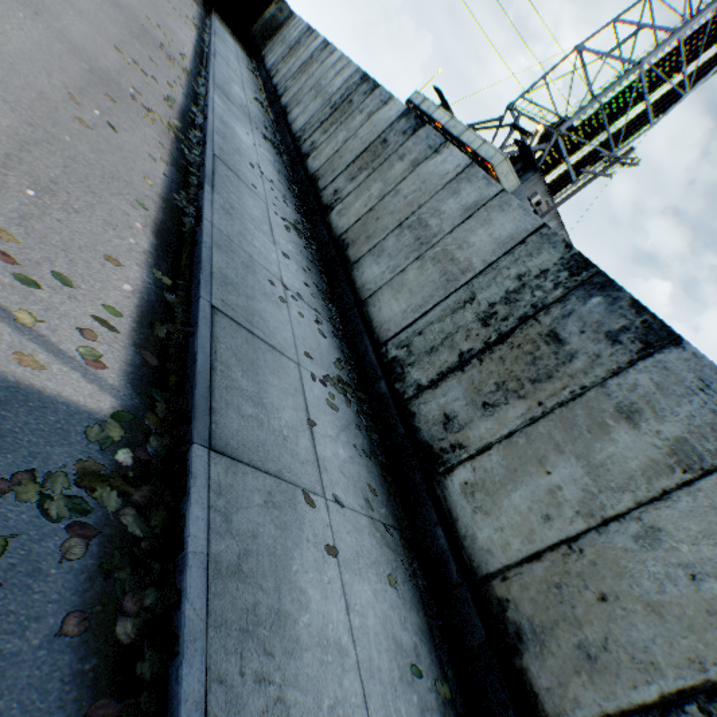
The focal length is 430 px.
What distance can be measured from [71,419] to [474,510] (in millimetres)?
3887

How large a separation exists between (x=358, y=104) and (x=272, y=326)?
988 cm

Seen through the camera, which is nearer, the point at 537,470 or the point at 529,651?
the point at 529,651

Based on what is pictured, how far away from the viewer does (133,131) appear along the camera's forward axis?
611 cm

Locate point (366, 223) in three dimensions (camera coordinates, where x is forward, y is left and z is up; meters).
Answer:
(9.01, -0.15, 2.76)

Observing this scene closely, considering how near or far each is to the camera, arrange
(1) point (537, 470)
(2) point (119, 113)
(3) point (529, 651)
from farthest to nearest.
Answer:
(2) point (119, 113), (1) point (537, 470), (3) point (529, 651)

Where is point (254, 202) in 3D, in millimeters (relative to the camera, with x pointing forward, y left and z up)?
(8151, 1961, 2922)

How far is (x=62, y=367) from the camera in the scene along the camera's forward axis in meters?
2.78

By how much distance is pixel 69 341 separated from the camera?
9.72 feet

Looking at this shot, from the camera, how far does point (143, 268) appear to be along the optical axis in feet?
13.9

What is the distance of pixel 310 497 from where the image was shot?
375 cm

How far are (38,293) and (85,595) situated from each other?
209 centimetres

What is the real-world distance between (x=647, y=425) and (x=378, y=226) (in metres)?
6.07

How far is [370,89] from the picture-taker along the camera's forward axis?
41.0ft

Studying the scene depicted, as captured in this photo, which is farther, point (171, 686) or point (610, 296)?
point (610, 296)

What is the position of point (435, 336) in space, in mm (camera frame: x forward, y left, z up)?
(6283, -1096, 304)

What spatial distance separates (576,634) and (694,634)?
0.82 m

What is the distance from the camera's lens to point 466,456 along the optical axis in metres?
5.04

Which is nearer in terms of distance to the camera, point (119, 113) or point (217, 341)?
point (217, 341)

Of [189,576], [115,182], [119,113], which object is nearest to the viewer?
[189,576]

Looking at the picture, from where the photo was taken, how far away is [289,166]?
13.3 metres

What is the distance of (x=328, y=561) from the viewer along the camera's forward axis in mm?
3475

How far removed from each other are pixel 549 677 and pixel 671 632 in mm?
1018
